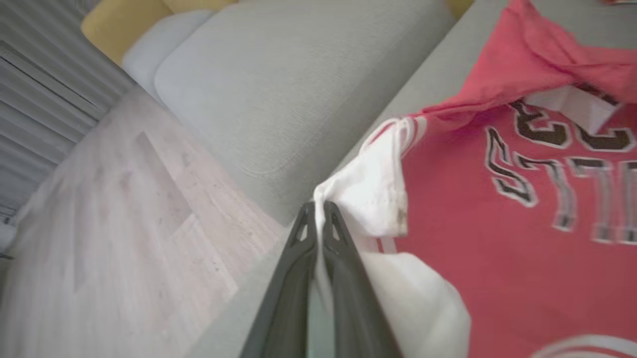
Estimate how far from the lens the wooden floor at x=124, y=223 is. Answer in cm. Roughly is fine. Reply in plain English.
The camera's distance to the wooden floor at x=124, y=223 comes out to 121 centimetres.
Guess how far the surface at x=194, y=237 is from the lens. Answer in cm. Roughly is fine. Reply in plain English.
The surface at x=194, y=237 sits 93 centimetres from the camera.
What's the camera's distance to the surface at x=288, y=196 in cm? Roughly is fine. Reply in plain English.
In this image, the depth of the surface at x=288, y=196 is roughly 46 centimetres.
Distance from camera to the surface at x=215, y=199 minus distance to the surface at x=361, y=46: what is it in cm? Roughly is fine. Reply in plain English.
Relative to the surface at x=361, y=46, the surface at x=215, y=199 is further back by 53 centimetres.
